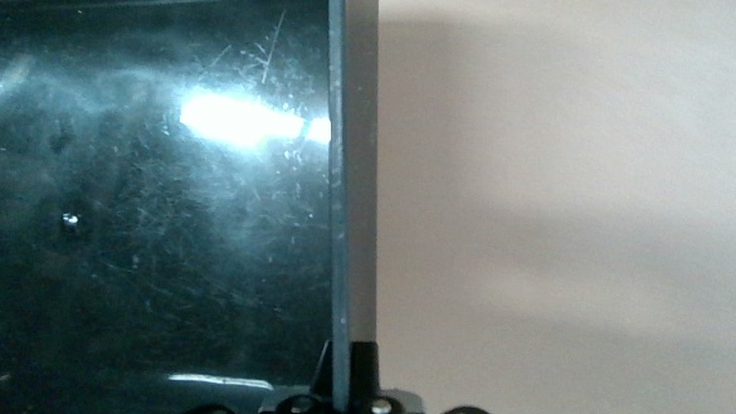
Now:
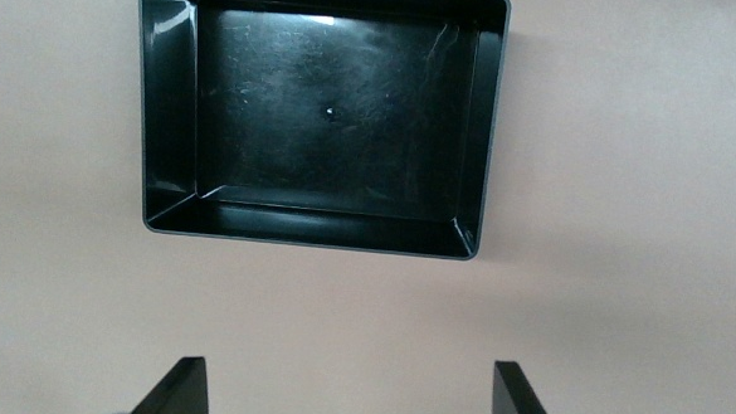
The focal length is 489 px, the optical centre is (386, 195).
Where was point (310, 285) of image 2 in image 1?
out of view
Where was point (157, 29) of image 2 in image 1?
out of view
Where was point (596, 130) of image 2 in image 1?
out of view
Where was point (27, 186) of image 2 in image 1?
out of view
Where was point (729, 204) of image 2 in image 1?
out of view
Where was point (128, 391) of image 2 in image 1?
out of view
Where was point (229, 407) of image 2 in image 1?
out of view
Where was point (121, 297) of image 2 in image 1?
out of view
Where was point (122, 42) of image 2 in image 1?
out of view
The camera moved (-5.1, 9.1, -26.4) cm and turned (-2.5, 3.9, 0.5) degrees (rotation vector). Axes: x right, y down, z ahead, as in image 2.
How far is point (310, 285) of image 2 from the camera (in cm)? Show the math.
Same point in image 1: out of view, so can't triangulate
Estimated depth ≈ 58.3 cm
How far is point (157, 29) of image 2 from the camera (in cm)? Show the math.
Same point in image 1: out of view, so can't triangulate
Estimated depth ≈ 46.3 cm
